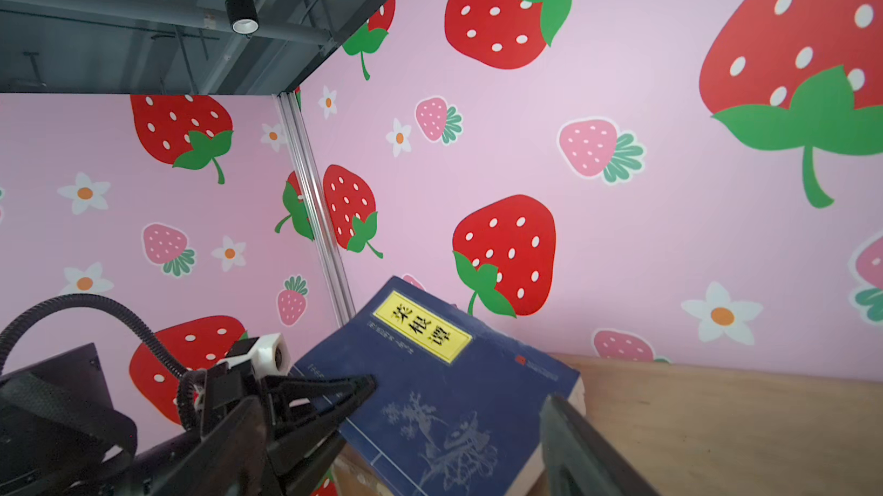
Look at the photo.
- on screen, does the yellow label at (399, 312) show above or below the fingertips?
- Above
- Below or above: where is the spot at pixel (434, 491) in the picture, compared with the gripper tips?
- Below
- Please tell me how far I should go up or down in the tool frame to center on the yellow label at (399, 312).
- 5.1 inches down
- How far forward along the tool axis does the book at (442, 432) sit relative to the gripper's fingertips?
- Approximately 3.4 inches
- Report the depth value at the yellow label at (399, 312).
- Approximately 12.6 inches
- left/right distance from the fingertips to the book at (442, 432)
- 1.1 inches to the right
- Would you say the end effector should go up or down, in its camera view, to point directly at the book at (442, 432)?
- Down
